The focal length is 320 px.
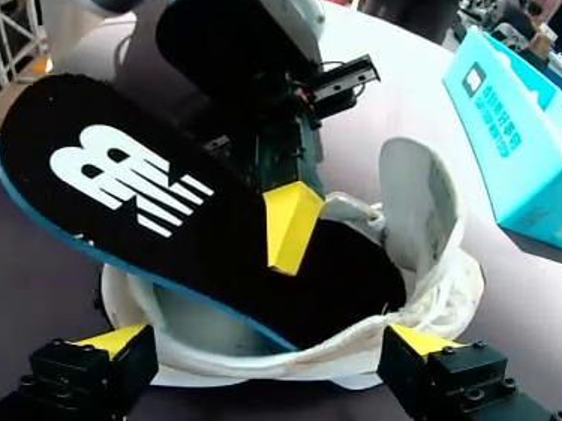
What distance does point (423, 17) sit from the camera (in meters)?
1.013

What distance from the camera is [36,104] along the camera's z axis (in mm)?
68

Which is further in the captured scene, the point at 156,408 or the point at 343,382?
the point at 343,382

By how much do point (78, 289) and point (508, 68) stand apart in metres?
0.598

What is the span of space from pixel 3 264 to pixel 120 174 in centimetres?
21.9

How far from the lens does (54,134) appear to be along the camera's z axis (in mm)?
69

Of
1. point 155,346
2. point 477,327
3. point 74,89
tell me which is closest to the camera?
point 74,89

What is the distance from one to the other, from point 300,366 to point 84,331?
161mm

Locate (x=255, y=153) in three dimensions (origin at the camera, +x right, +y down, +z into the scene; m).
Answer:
(-0.013, -0.030, 0.166)

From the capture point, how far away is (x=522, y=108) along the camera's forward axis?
32.4 cm

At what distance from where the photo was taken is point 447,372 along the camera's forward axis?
0.069 meters

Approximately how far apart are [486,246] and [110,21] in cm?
66.6

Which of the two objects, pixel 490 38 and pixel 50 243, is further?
pixel 490 38

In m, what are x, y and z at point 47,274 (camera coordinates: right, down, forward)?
(-0.184, 0.051, 0.196)

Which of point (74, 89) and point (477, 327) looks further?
point (477, 327)

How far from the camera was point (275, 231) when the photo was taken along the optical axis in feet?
0.440

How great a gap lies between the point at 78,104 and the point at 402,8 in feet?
4.353

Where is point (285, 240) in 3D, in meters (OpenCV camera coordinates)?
(0.002, 0.013, 0.133)

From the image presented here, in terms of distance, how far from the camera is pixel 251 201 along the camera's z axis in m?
0.133

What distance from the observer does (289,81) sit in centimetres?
16.1

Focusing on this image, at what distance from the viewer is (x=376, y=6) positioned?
3.386ft

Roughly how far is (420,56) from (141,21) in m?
0.573

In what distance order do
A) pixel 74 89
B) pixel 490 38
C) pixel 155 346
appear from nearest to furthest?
pixel 74 89 → pixel 155 346 → pixel 490 38
